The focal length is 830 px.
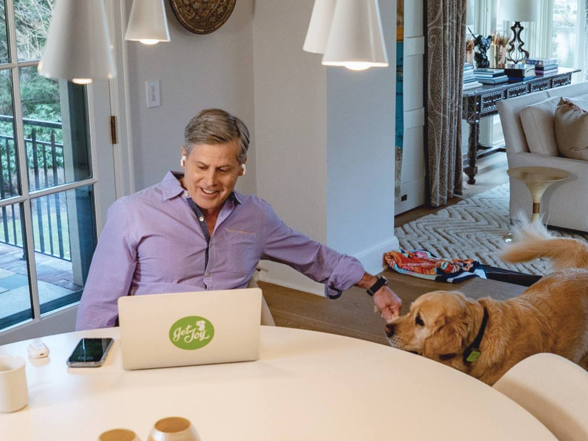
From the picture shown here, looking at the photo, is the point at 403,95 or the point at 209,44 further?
the point at 403,95

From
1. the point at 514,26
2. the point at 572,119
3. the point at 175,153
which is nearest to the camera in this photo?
the point at 175,153

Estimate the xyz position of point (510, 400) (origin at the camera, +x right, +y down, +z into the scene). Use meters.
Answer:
(0.44, 0.36, 1.66)

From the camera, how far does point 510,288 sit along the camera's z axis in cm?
431

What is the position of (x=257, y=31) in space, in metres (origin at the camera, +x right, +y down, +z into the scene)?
(-0.18, -0.94, 4.15)

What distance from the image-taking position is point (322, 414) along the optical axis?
1.62 m

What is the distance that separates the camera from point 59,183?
338 centimetres

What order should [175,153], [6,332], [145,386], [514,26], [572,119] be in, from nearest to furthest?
[145,386] → [6,332] → [175,153] → [572,119] → [514,26]

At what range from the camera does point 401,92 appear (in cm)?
553

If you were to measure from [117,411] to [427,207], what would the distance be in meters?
4.54

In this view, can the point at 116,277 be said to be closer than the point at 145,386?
No

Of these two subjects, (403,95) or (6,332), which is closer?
(6,332)

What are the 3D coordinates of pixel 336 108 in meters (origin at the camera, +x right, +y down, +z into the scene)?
(0.21, -0.55, 4.06)

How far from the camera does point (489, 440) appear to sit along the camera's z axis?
59.7 inches

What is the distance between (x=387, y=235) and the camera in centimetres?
469

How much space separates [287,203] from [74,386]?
8.58 feet

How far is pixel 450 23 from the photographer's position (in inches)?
225

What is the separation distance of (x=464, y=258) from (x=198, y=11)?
209 centimetres

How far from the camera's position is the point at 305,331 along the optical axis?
2.01 m

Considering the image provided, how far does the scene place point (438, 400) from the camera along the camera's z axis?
167 cm

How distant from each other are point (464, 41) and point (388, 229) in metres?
1.94

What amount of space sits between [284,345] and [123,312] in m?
0.42

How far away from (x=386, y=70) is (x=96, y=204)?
1705mm
